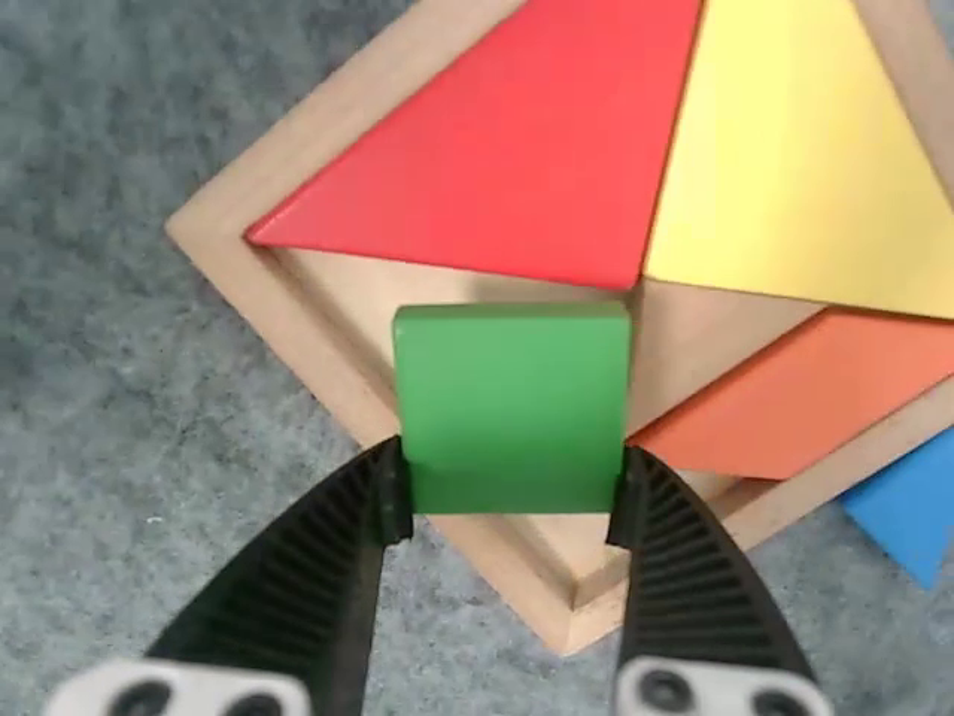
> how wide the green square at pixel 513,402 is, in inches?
1.5 in
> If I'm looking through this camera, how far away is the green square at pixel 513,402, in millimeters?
111 mm
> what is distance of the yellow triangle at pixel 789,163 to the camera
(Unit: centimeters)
11.5 cm
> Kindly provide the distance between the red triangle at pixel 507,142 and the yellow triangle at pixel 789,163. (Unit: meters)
0.048 m
